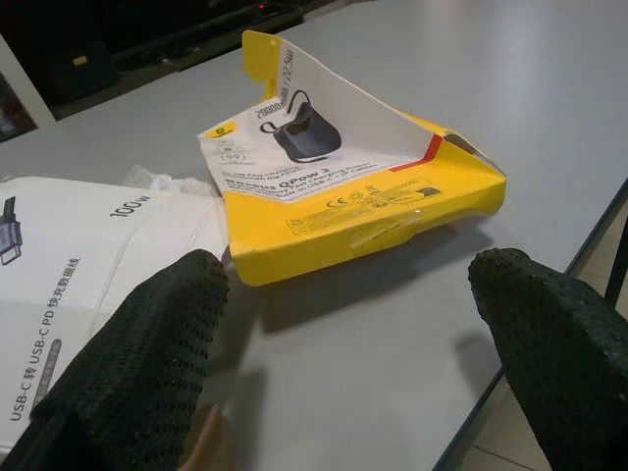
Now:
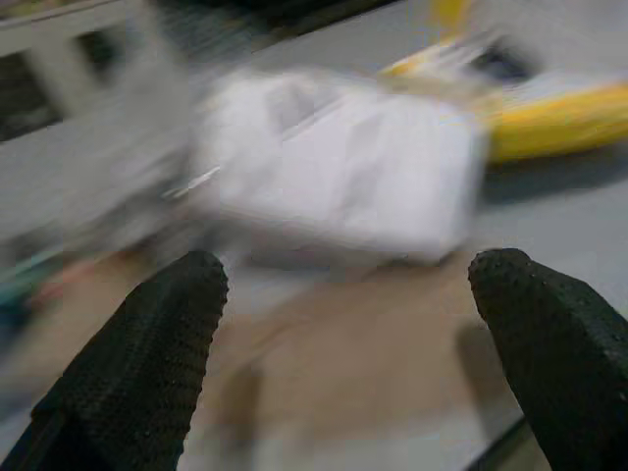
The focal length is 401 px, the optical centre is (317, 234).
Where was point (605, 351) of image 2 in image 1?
on the gripper
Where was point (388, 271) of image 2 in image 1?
hidden
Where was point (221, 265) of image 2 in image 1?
on the gripper
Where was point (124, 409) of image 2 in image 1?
on the gripper
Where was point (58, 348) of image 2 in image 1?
out of view
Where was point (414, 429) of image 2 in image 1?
out of view
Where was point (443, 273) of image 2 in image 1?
hidden
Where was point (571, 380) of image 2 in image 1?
on the gripper
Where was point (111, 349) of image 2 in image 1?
on the gripper
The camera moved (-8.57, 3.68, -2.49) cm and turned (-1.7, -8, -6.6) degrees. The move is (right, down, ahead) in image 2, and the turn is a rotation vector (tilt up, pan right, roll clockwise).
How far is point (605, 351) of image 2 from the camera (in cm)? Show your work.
Match in image 1: it moves with the camera, so can't triangulate
Depth ≈ 5.9 cm
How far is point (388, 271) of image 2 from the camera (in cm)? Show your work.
Match in image 1: hidden, so can't triangulate
Depth ≈ 15.3 cm
